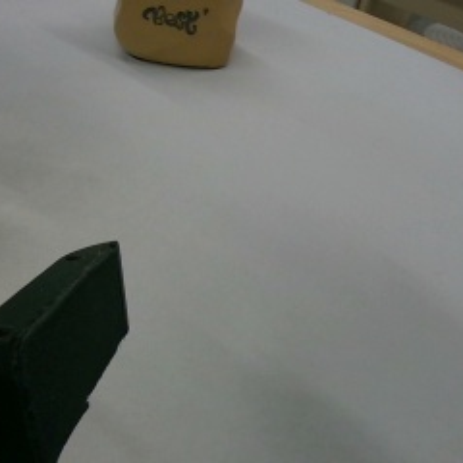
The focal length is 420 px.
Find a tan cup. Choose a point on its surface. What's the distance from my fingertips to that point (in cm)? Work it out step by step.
Where the fingertips would meet: pixel (304, 255), depth ~ 11.2 cm
Tan cup: pixel (176, 33), depth ~ 25.5 cm
Ahead = object depth - fingertip depth = 25.5 - 11.2 = 14.3 cm
Right of the fingertips ~ -6.7 cm
Down from the fingertips ~ -12.7 cm
Total distance = sqrt(ahead**2 + right**2 + down**2) = sqrt(14.3**2 + (-6.7)**2 + (-12.7)**2) = 20.3 cm
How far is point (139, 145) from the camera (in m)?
0.217
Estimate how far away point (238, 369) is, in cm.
14.4
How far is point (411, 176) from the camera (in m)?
0.233
